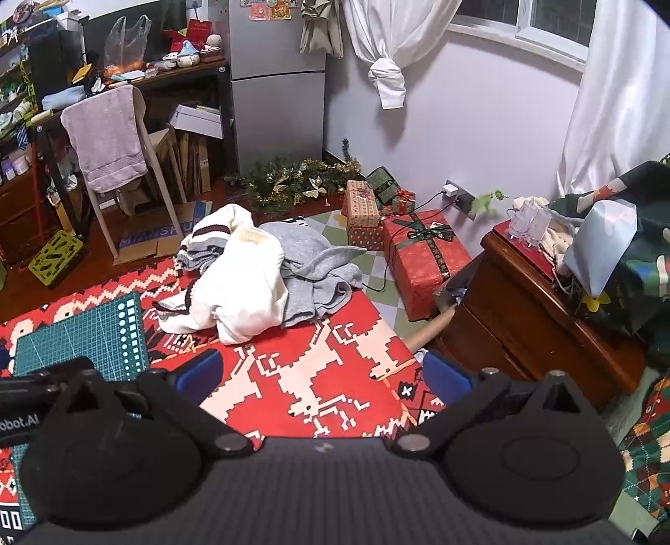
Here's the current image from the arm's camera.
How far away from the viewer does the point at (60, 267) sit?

The camera is 111.0 cm from the point at (60, 267).

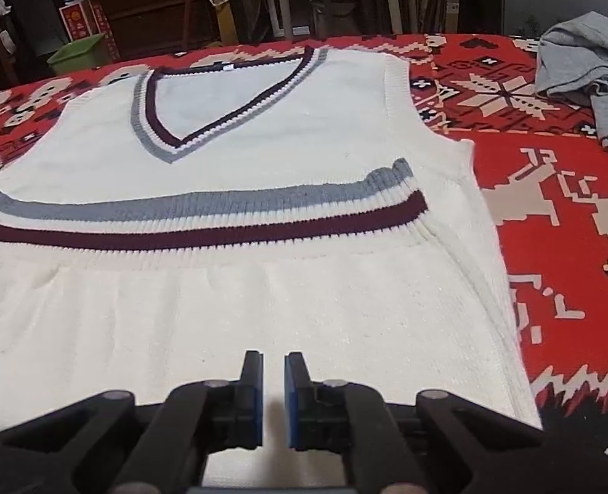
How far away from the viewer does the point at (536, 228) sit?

The camera is 25.2 cm from the point at (536, 228).

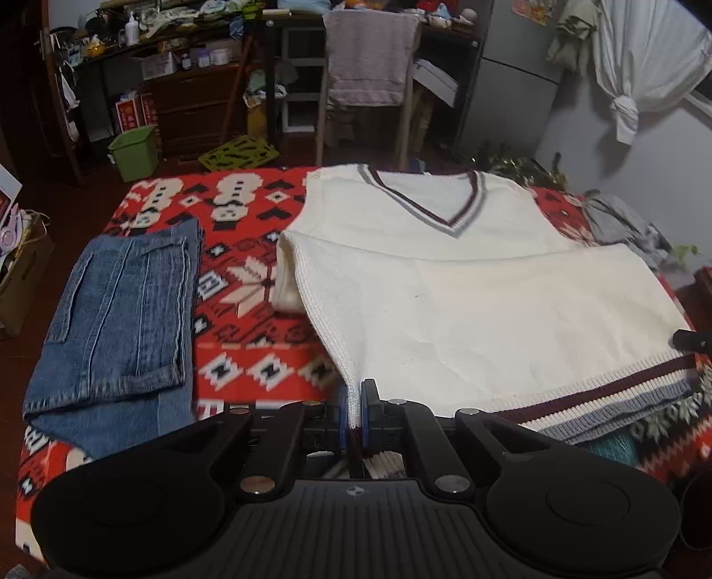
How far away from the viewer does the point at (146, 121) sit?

The camera is 135.6 cm from the point at (146, 121).

